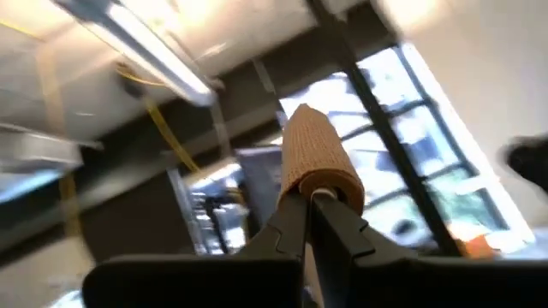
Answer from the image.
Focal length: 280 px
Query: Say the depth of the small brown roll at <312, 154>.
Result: approximately 0.11 metres
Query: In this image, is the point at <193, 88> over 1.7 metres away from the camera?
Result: yes
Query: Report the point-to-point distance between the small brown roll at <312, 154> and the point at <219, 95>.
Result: approximately 3.71 metres
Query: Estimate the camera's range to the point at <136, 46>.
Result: approximately 1.92 metres
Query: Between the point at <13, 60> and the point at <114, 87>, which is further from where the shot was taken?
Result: the point at <114, 87>
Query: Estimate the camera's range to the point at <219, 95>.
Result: approximately 3.65 metres
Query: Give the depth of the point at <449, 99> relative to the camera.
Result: approximately 3.05 metres
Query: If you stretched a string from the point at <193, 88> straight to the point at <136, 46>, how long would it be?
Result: approximately 0.82 metres
